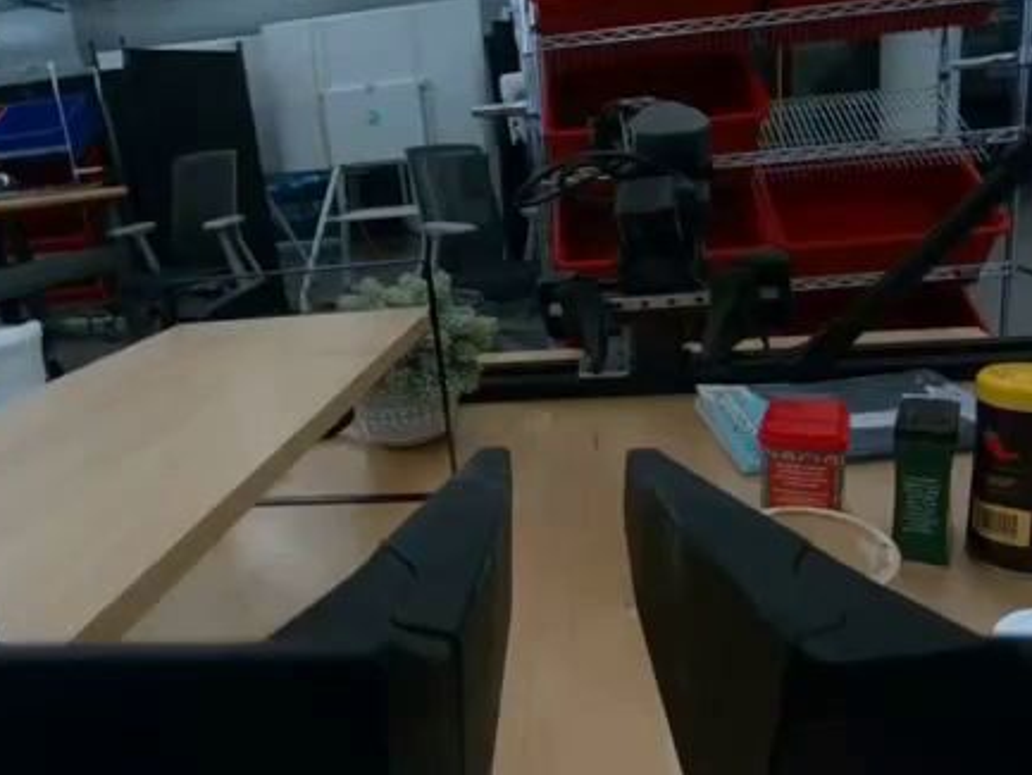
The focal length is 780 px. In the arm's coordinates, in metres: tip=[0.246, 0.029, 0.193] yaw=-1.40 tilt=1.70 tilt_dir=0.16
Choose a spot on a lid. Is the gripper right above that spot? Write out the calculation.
Lid: at (1014, 385)
Spot straight below the gripper: below the image
Offset right in the image ≈ 0.243 m
Offset up in the image ≈ 0.278 m
Image right, in the arm's axes = (cos(yaw), sin(yaw)) = (cos(-1.40), sin(-1.40)) = (0.170, -0.985)
Image up, in the arm's axes = (-sin(yaw), cos(yaw)) = (0.985, 0.170)
Move = offset right × image right + offset up × image up = 0.243 × (0.170, -0.985) + 0.278 × (0.985, 0.170) = (0.315, -0.192) m
Goal = tip + move = (0.246, 0.029) + (0.315, -0.192) = (0.561, -0.163) m
Length of the move = √(0.315² + (-0.192)²) = 0.369 m
Lined up (within 0.02 m)? 0.369 ≥ 0.02, so no
